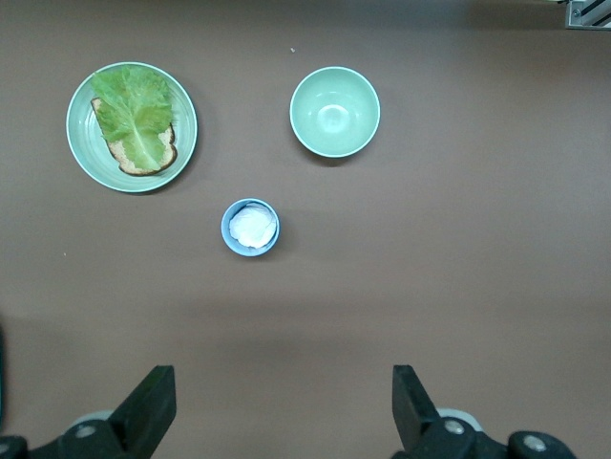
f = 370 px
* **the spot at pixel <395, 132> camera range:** 61.0 centimeters
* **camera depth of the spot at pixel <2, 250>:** 59.8 centimeters
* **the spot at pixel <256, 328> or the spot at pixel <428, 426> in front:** the spot at pixel <428, 426>
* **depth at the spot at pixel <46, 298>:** 60.4 centimeters
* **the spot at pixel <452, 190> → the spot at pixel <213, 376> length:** 50.8 centimeters
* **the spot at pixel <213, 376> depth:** 61.9 centimeters
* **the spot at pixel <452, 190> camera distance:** 61.8 centimeters
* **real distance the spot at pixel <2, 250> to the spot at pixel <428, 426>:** 72.4 centimeters
